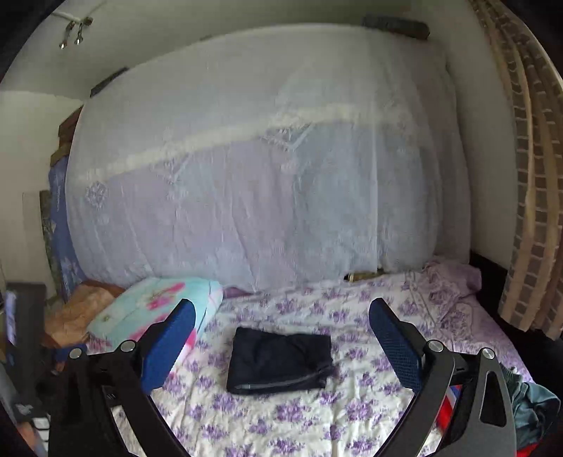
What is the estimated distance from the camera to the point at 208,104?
2.071ft

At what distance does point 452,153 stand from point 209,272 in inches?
39.71

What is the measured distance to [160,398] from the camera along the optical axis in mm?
364

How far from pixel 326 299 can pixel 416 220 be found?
40.6cm

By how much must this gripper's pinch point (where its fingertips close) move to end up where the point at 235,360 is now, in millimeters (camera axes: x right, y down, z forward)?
(-126, 289, 370)

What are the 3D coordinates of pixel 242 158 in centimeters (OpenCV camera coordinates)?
(-13.2, -26.9, 68.1)

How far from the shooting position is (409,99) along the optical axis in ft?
1.792

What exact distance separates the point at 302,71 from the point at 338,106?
0.183 meters

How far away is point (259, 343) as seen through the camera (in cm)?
56.1

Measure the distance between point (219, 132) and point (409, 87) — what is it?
2.347 ft

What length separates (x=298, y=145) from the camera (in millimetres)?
648

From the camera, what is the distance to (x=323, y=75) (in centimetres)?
57.4

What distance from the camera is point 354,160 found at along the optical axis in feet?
2.024

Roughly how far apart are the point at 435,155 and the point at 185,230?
954 mm

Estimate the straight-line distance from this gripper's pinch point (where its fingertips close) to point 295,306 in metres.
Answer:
0.590

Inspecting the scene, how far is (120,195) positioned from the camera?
71.0 cm

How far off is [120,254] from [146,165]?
44.3 centimetres

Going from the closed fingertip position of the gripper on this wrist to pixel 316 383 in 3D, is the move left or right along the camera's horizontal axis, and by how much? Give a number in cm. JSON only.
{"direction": "right", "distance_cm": 8.0}

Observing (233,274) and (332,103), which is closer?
(332,103)

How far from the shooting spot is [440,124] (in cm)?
53.3

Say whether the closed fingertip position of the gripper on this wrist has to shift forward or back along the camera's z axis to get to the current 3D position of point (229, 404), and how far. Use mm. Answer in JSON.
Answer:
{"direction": "forward", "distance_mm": 262}

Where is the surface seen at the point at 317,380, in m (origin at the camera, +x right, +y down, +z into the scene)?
(0.083, 0.337, 0.429)

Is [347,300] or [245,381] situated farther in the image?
[347,300]

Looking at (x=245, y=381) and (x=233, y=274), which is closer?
(x=245, y=381)

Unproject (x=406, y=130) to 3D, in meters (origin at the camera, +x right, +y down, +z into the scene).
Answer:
(0.418, -0.365, 0.570)
